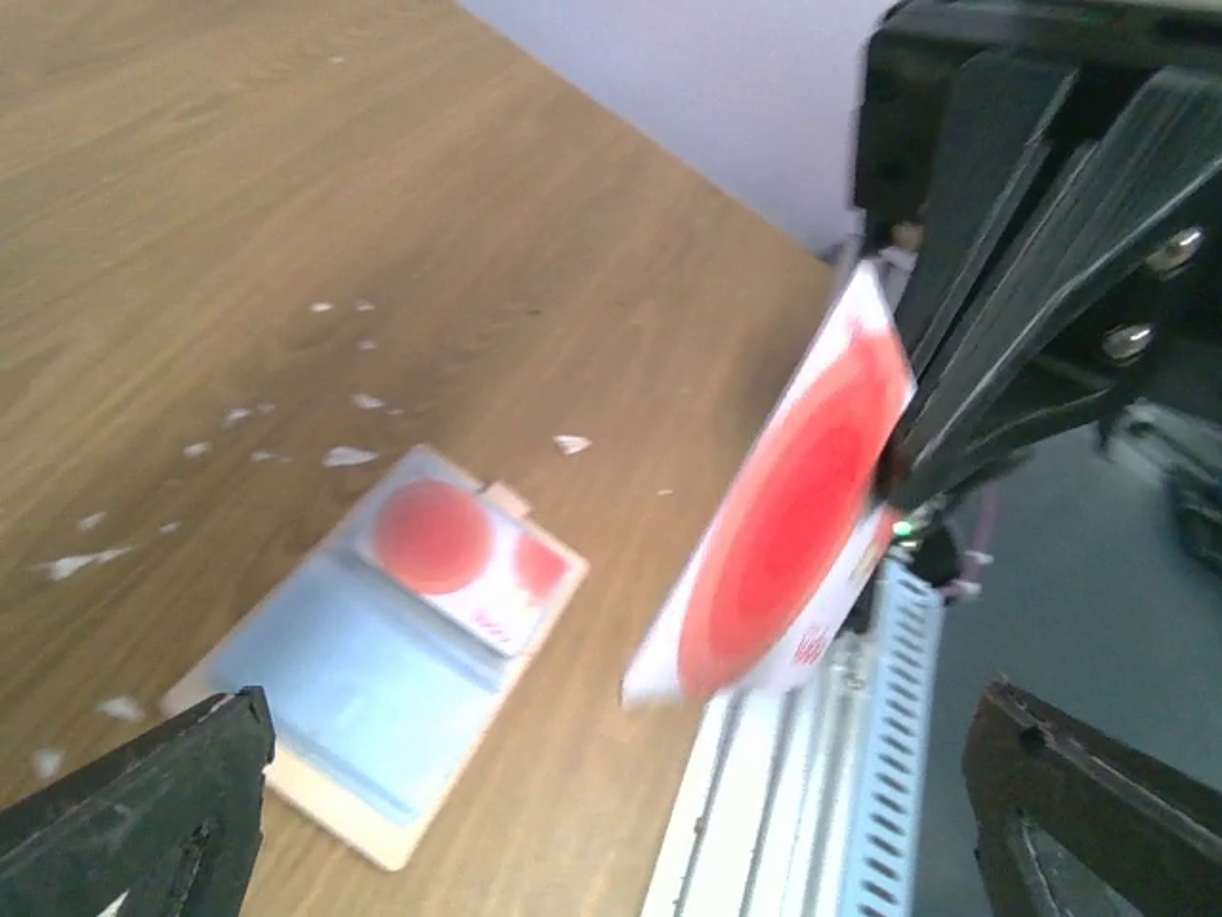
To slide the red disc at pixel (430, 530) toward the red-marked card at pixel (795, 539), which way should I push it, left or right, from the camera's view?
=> Right.
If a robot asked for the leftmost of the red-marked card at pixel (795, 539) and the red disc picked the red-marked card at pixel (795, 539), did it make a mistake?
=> Yes.
